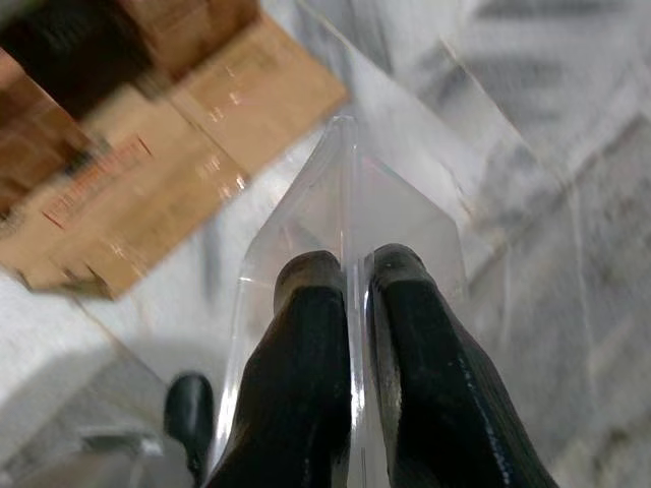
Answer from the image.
- the spot at pixel column 26, row 116 camera range: 50.8 cm.
- the spot at pixel column 585, row 109 camera range: 82.8 cm.
- the spot at pixel column 134, row 142 camera range: 65.7 cm.
- the spot at pixel column 549, row 212 camera range: 78.0 cm.
- the spot at pixel column 327, row 81 camera range: 73.6 cm.
- the spot at pixel column 25, row 281 camera range: 59.8 cm.
- the spot at pixel column 134, row 142 to the spot at pixel column 549, row 212 dist: 75.7 cm.
- distance camera to the spot at pixel column 639, row 345: 77.1 cm.
